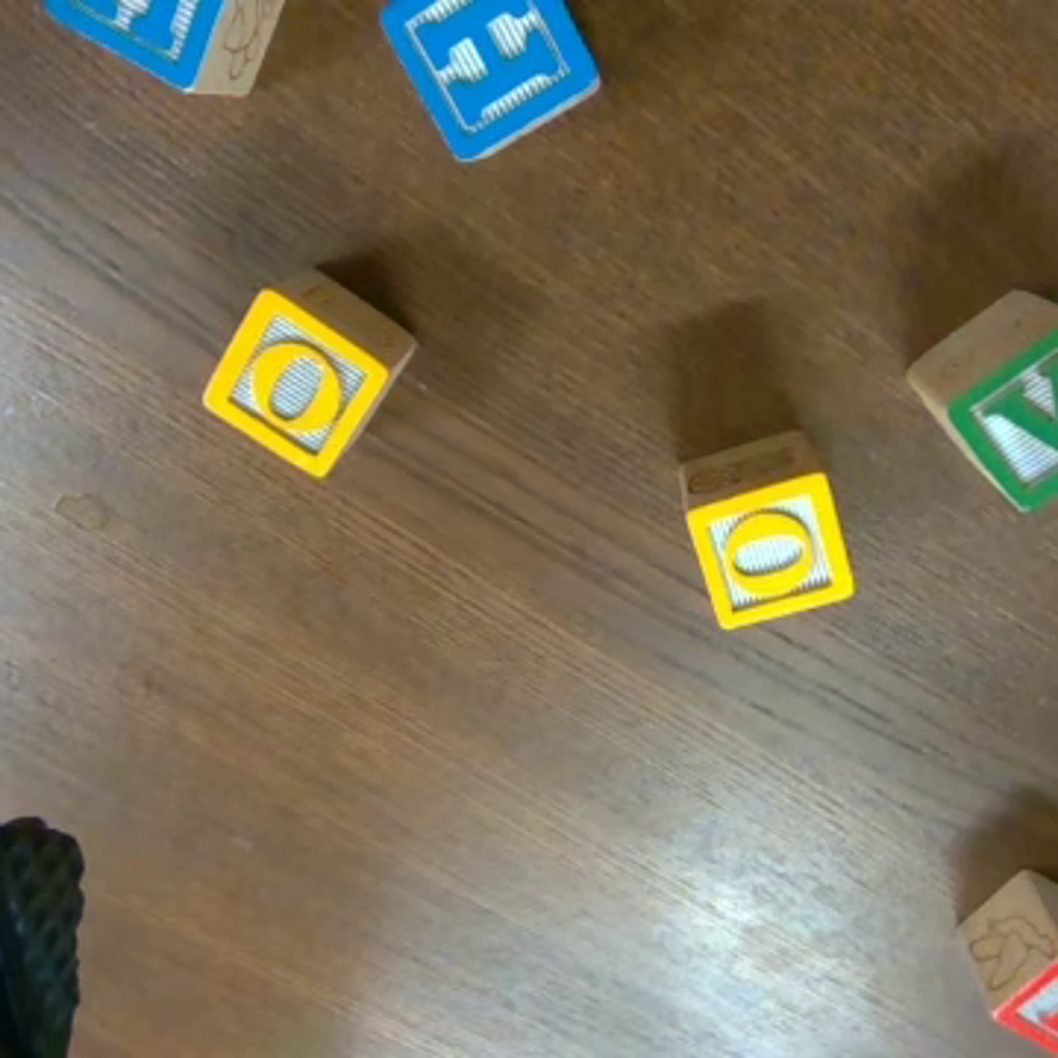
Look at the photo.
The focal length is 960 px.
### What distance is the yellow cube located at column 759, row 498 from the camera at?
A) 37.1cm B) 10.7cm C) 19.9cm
C

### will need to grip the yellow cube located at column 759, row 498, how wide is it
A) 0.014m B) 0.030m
B

